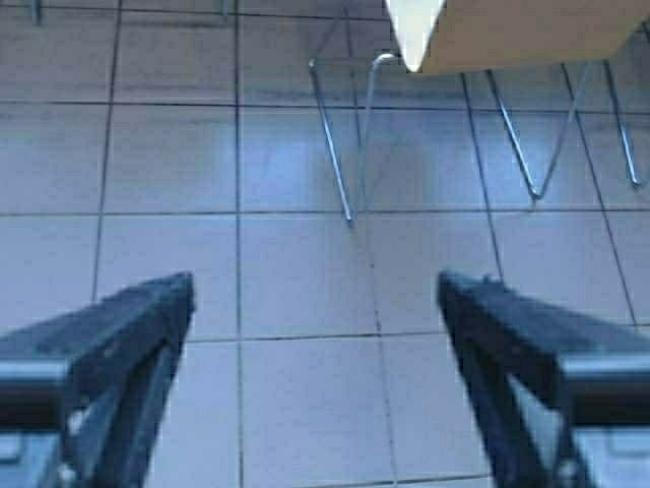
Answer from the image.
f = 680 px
Measured from the camera, the surface at (285, 467) is 4.1 feet away.
From where the picture was taken, the surface at (229, 350) is about 4.4 feet away.
From the viewpoint of this photo, the surface at (181, 180) is 4.8 feet away.
